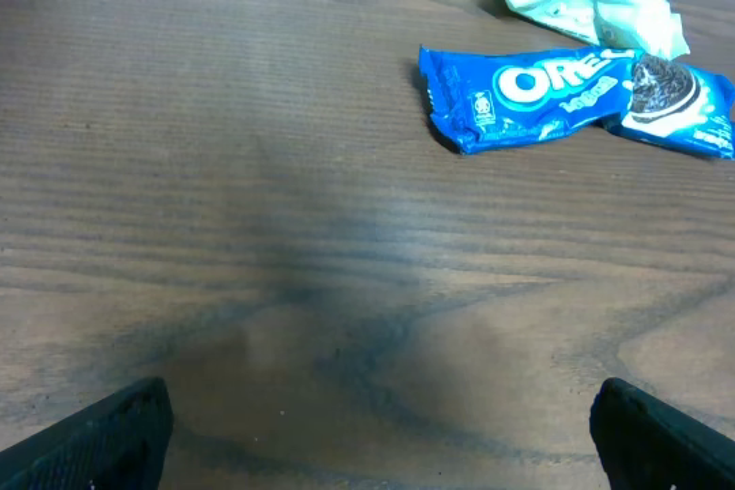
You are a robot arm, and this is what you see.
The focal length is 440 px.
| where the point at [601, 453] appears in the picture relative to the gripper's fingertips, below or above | below |
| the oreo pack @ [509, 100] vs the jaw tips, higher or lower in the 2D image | higher |
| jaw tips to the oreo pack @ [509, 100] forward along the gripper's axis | 6.1in |
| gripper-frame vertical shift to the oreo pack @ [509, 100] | up by 1.6in |
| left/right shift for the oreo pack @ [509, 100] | right by 2.5in |
